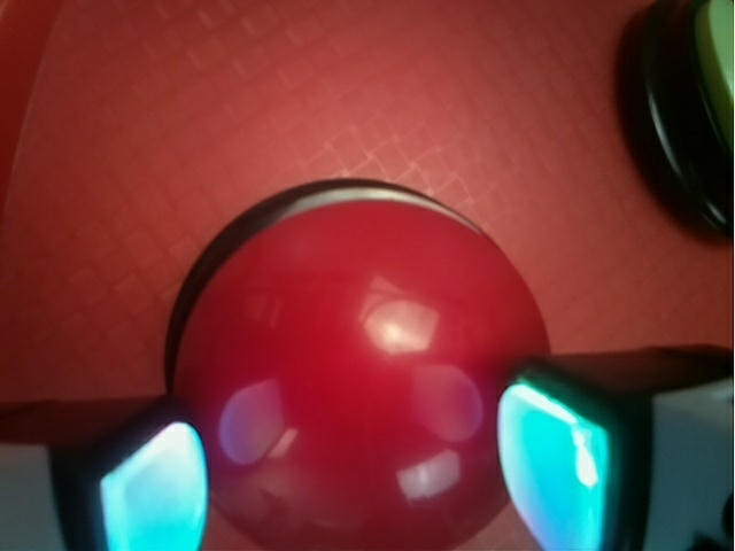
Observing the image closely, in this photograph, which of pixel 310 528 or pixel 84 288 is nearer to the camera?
pixel 310 528

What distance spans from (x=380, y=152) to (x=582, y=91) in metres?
0.066

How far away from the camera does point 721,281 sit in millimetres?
115

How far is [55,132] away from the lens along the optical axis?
0.285ft

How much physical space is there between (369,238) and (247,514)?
5.5cm

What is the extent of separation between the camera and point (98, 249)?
89 mm

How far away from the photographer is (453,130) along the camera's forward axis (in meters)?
0.101

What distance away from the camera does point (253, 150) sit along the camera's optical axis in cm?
9.4

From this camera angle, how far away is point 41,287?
0.087m

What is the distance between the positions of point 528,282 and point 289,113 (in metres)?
0.078

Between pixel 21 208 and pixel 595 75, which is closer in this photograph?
pixel 21 208

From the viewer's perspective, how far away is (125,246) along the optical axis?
0.294 ft

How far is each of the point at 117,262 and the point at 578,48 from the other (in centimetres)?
14.2

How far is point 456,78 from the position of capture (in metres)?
0.101

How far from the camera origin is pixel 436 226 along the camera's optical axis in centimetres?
6.8

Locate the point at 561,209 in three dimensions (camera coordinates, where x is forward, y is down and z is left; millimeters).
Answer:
(105, -20, -60)

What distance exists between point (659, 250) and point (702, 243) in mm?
20

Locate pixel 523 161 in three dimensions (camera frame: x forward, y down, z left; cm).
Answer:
(10.4, -3.3, -4.9)

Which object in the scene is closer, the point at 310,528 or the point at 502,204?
the point at 310,528

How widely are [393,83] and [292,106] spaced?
0.028 metres

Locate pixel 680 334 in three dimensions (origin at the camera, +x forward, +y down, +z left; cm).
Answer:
(11.2, 1.7, -10.5)
